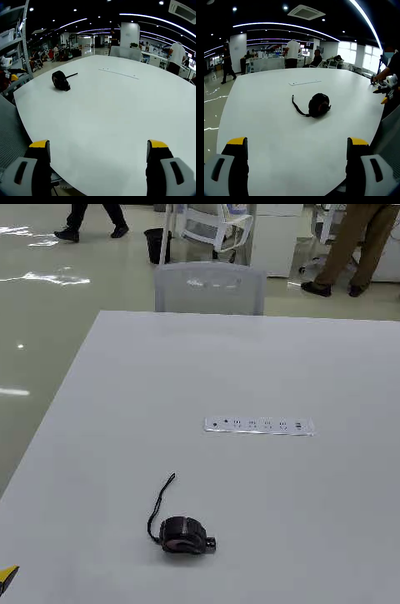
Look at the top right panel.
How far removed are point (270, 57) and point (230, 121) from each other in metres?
5.975

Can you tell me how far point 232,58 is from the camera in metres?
3.542

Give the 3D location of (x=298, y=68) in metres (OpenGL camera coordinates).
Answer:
(-0.046, 0.442, -1.249)

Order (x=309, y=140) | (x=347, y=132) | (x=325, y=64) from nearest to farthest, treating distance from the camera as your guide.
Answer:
(x=309, y=140) → (x=347, y=132) → (x=325, y=64)

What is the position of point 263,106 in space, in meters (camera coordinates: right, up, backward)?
(-0.177, -0.040, -0.366)

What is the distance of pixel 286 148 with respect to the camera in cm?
20.8

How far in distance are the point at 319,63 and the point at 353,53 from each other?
3715mm

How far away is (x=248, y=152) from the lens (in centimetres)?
16.9

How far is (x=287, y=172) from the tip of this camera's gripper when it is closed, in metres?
0.126

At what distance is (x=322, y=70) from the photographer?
130.0cm

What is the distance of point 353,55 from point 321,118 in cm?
639.9

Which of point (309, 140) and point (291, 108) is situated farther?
point (291, 108)

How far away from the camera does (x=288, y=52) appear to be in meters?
2.830

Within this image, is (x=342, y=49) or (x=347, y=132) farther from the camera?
(x=342, y=49)

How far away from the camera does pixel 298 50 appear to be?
9.246ft

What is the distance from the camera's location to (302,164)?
169 mm

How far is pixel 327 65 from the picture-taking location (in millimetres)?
3915

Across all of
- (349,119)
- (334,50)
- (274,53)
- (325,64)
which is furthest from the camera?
(334,50)

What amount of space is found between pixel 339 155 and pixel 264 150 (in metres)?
0.213

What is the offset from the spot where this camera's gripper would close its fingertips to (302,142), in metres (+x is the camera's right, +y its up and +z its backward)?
(-0.001, -0.071, -0.117)

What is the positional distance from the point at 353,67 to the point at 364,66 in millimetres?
847

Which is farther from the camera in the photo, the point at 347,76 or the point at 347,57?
the point at 347,57

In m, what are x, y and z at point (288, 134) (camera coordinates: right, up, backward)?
(-0.043, -0.116, -0.253)

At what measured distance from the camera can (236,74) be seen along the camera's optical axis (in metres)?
4.097

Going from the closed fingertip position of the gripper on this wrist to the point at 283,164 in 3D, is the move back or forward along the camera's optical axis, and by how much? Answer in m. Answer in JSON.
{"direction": "forward", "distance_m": 0.051}

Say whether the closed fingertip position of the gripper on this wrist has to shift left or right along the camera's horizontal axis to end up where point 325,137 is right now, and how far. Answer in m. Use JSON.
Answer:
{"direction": "right", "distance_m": 0.073}

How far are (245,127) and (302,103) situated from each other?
0.282 metres
